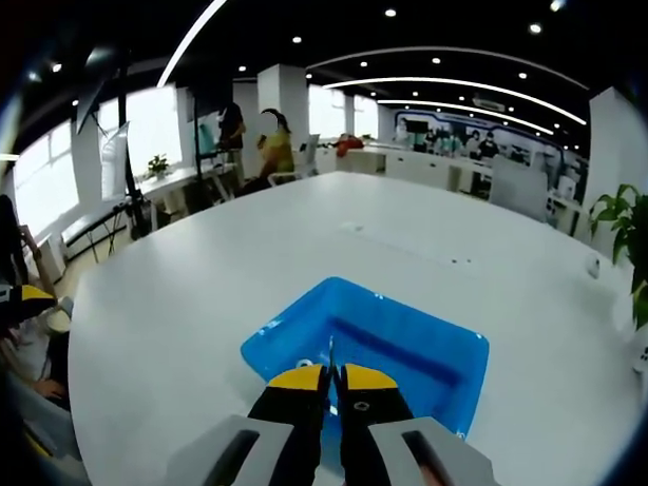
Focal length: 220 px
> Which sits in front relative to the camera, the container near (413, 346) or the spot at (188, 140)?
the container near (413, 346)
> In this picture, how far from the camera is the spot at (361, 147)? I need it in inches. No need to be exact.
about 117 inches
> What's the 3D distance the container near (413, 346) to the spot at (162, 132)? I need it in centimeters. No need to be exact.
about 480 centimeters
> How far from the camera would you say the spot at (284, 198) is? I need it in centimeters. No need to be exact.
about 68 centimeters
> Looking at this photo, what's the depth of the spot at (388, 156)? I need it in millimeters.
about 2445 millimeters
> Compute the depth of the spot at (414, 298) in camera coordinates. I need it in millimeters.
about 263 millimeters
